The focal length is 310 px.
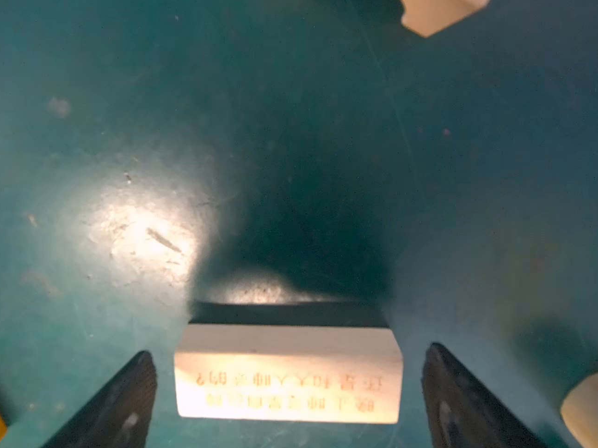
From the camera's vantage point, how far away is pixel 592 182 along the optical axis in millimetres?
105

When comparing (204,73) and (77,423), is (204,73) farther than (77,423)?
Yes

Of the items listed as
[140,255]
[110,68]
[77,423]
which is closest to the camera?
[77,423]

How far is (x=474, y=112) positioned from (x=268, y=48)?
66 millimetres

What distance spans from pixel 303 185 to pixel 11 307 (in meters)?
0.119

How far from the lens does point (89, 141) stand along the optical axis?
97 millimetres

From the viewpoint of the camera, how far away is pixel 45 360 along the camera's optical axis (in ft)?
0.404

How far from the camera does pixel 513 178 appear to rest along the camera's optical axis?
0.104 metres

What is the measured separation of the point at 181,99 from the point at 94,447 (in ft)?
0.282

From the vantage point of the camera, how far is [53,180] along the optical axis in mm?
101

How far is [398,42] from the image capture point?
0.295ft

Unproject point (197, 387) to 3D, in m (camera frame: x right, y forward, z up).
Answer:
(-0.035, 0.109, -0.051)

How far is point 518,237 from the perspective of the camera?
4.36 inches

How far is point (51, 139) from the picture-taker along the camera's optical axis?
0.096 metres

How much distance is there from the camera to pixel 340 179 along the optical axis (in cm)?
10.3

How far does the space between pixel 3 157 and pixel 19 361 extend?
0.077 meters

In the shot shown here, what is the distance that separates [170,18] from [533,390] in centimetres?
17.7

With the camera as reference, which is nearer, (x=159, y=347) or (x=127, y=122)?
(x=127, y=122)

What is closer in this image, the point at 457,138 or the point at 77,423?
the point at 77,423

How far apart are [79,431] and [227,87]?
0.287ft

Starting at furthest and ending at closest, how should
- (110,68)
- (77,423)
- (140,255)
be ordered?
(140,255)
(110,68)
(77,423)

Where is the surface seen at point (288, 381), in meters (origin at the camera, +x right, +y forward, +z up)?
(-0.004, 0.110, -0.048)

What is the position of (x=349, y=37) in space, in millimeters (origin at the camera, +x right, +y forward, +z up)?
(15, 89, 53)
